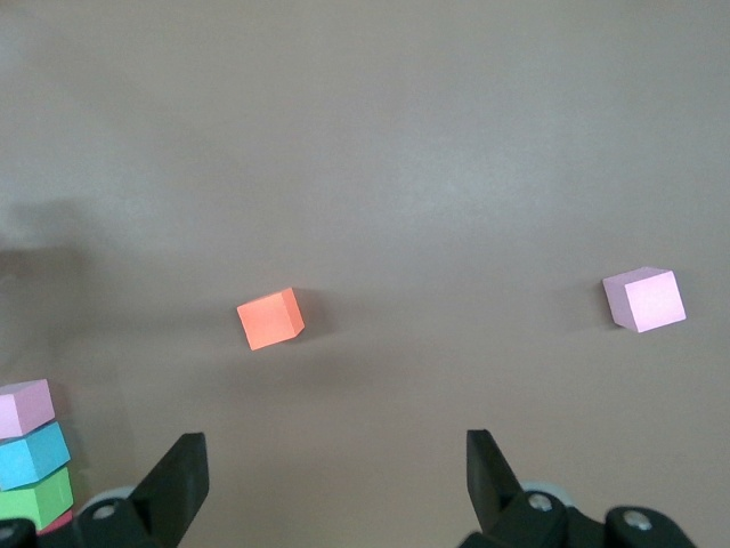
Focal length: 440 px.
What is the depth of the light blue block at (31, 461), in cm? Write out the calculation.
Physical span ~ 6.4 cm
Edges: (22, 437), (38, 480)
Span in pixels = sqrt((38 - 22)**2 + (480 - 437)**2) = 46 px
Depth = focal length * physical span / span in pixels = 440 * 6.4 / 46 = 61.2 cm
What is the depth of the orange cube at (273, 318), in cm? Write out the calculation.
Physical span ~ 7.4 cm
Edges: (244, 329), (299, 310)
Span in pixels = sqrt((299 - 244)**2 + (329 - 310)**2) = 58 px
Depth = focal length * physical span / span in pixels = 440 * 7.4 / 58 = 56.1 cm
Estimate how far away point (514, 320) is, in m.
0.598
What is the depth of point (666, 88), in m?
0.556
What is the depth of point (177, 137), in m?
0.603
